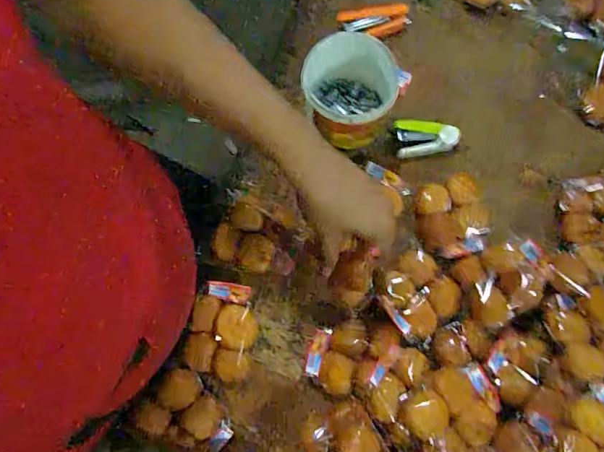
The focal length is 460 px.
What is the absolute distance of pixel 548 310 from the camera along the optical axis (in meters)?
0.533

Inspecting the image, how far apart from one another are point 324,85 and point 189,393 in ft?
1.381

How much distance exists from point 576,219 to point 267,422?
458 mm

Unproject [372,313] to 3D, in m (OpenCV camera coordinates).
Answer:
(0.084, 0.103, 0.547)

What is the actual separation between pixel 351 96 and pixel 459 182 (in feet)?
0.614

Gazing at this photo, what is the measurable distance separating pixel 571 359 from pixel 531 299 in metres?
0.077

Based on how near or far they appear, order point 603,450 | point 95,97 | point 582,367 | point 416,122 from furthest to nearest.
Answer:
1. point 416,122
2. point 582,367
3. point 603,450
4. point 95,97

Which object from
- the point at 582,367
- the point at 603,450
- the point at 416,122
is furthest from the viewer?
the point at 416,122

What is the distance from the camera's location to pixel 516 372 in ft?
1.729

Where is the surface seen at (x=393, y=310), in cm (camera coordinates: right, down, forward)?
(10.7, 9.9, 53.6)

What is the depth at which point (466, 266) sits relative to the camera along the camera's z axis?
0.574 meters

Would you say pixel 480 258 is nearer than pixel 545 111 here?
Yes

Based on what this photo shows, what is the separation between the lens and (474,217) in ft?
1.893

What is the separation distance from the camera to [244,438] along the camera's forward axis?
0.546 metres

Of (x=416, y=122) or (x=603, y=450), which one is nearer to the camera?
(x=603, y=450)

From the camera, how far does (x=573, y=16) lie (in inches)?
24.71

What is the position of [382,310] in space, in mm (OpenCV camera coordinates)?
(95, 98, 540)

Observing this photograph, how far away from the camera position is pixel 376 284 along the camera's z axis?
54.5 centimetres

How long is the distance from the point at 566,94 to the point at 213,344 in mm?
594

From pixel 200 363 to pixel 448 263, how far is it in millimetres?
328

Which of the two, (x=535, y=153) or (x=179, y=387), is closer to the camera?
(x=179, y=387)

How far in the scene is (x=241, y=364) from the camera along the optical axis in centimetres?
56.3

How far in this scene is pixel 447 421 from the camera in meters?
0.500
